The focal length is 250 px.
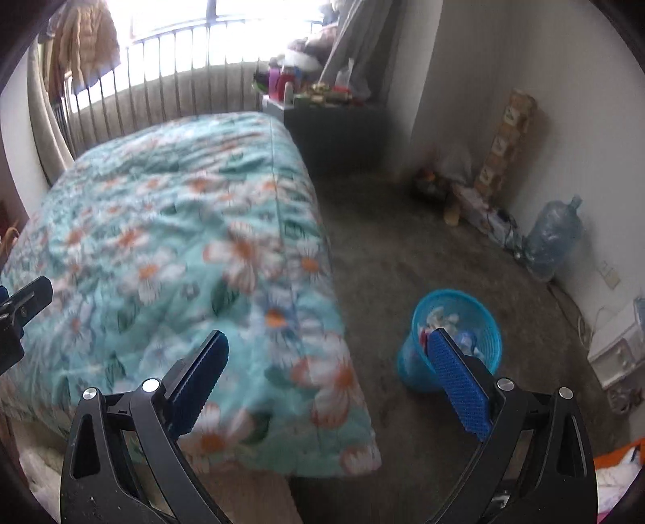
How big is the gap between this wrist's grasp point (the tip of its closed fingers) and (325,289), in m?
0.08

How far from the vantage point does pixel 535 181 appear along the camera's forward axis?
976mm

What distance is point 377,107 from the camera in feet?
3.52

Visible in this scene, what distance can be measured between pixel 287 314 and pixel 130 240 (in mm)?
179

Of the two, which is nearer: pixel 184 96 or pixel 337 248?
pixel 337 248

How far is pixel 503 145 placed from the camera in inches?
37.21

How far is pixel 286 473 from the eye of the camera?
0.395ft

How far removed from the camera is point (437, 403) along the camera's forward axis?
0.57 meters

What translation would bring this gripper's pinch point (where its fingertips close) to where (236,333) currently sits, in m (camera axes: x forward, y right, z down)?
(0.027, -0.064, 0.009)

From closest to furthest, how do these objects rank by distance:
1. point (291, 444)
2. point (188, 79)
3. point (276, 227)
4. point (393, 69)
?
point (291, 444)
point (276, 227)
point (393, 69)
point (188, 79)

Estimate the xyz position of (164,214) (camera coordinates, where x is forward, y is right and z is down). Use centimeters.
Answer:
(21.5, -17.4, -5.4)

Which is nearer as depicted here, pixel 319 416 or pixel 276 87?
pixel 319 416

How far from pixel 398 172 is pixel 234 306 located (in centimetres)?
131.9

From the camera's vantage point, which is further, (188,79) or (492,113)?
(188,79)

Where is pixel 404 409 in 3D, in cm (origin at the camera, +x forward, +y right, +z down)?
(55.8, 19.7, 38.1)

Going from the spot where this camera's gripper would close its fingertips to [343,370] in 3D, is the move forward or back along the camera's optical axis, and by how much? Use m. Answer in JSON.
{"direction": "forward", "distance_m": 0.035}

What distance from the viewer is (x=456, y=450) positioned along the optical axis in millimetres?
468

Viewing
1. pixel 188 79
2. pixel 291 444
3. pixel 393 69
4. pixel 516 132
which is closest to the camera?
pixel 291 444

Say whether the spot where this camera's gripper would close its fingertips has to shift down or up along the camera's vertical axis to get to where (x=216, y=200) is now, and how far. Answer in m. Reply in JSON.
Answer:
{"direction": "up", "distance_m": 0.103}

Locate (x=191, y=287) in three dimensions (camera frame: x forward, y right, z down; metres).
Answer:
(0.170, -0.107, 0.017)

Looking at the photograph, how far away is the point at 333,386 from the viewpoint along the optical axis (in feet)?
0.50

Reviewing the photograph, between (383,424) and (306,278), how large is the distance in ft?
1.76

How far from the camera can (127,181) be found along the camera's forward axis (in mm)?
262

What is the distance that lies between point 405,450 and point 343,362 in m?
0.54

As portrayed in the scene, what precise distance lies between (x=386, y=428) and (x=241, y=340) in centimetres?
55.6

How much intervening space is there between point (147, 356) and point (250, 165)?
0.24 metres

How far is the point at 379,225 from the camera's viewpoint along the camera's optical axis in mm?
1038
